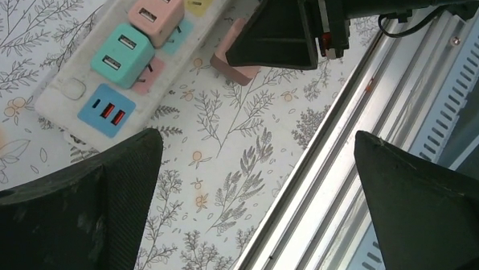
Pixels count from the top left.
What forward distance along the approach axis separates the fingertips from the teal plug at pixel (x=125, y=53)? Answer in meters.
Approx. 0.082 m.

Looking at the fingertips, which is closer: the power strip at pixel (x=79, y=99) or the pink plug at pixel (x=156, y=14)?
The pink plug sits closer.

Relative to the hand, does the teal plug at pixel (x=125, y=53) fall on the left or right?
Left for the teal plug at pixel (x=125, y=53).

